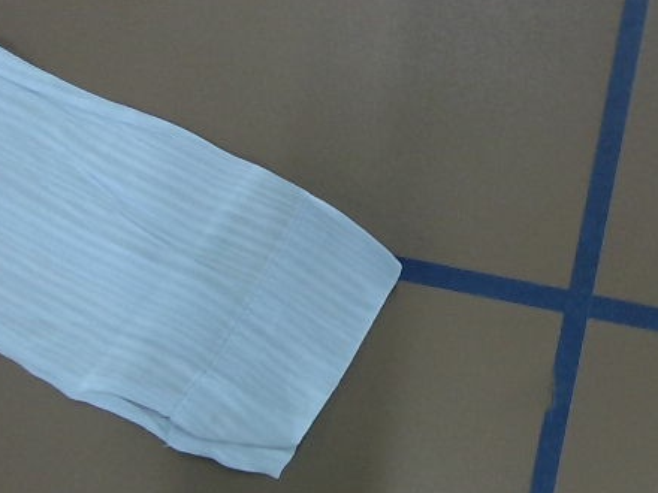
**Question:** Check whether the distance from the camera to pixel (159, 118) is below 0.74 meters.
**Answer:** yes

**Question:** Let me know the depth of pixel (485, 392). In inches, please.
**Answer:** 11.2

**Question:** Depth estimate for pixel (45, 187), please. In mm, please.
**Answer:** 309

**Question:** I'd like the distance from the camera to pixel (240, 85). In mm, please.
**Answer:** 301

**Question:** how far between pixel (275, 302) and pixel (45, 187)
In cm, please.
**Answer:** 11.2

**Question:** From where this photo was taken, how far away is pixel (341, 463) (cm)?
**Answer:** 29.2

